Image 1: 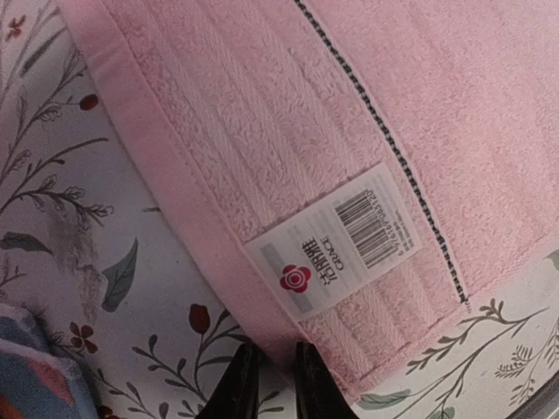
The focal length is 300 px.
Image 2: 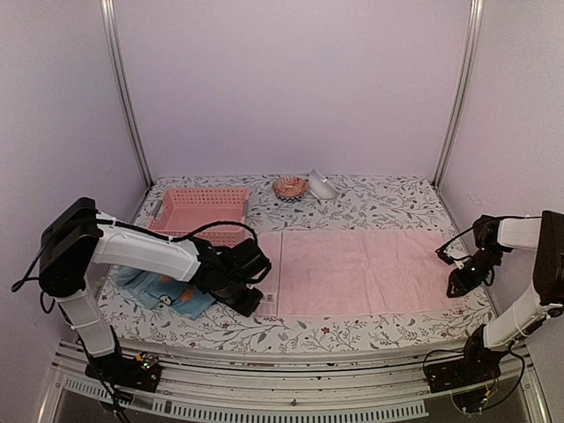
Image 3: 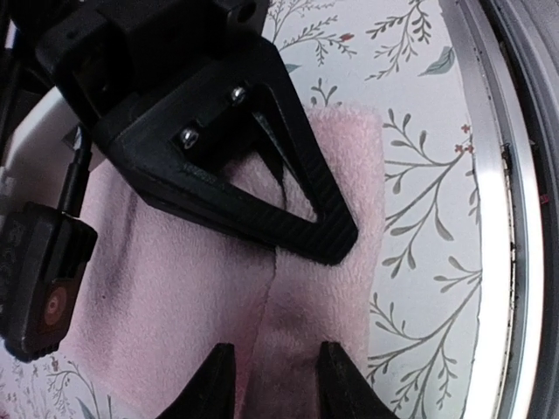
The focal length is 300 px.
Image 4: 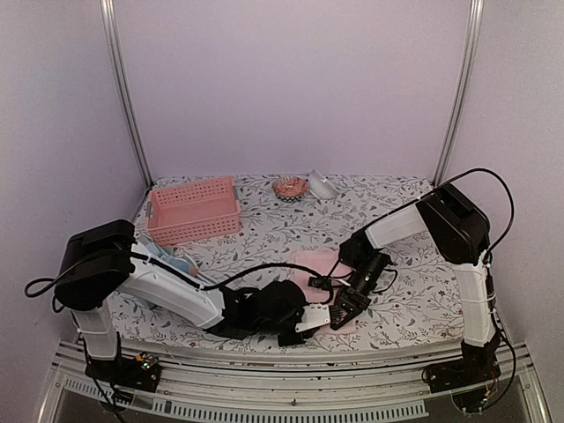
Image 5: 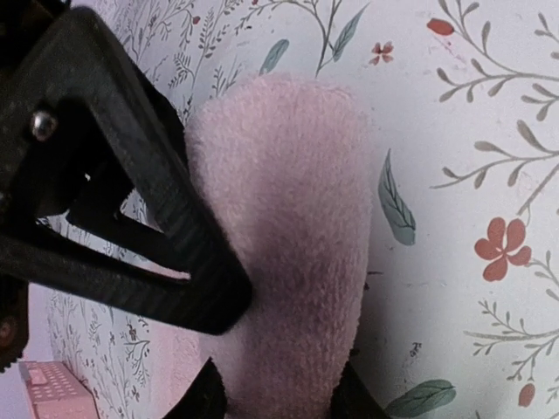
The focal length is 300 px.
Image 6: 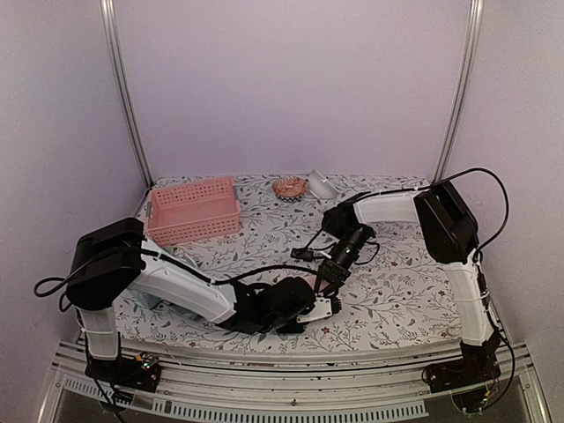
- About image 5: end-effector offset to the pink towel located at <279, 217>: 0 millimetres right, 55 millimetres up and 2 millimetres back
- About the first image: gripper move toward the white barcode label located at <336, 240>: 18 millimetres right, 38 millimetres up and 15 millimetres forward
